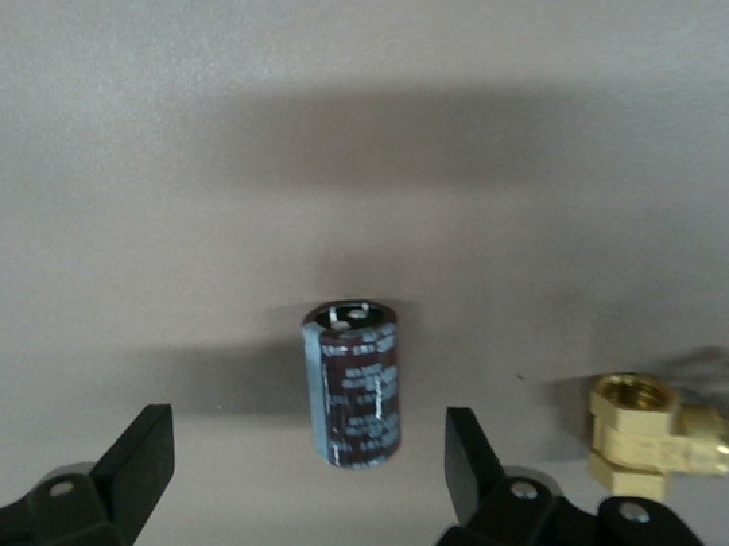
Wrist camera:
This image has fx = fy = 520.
How much do the fingers need to go left or right to get in line with the capacitor in inches? right: 0.6
Am I, at my fingertips, closer than 9.2 in to the brass fitting? Return a boolean. True
Need the vertical delta between the gripper's pointing axis and the capacitor in end-effector coordinates. (Unit: inches) up: 0.8
